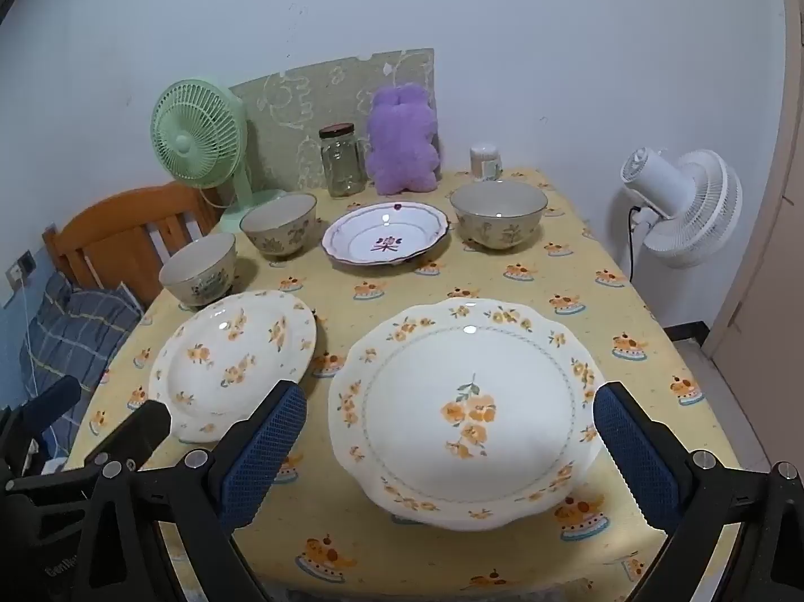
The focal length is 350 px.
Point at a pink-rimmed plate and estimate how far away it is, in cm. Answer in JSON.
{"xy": [387, 233], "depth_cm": 51.2}
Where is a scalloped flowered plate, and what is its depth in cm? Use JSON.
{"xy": [462, 406], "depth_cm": 27.2}
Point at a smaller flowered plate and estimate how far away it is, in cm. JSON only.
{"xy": [220, 363], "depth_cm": 31.5}
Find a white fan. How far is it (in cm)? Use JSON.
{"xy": [694, 198], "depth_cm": 57.6}
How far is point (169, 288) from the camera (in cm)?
33.6
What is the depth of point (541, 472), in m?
0.212
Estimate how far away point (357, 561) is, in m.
0.173
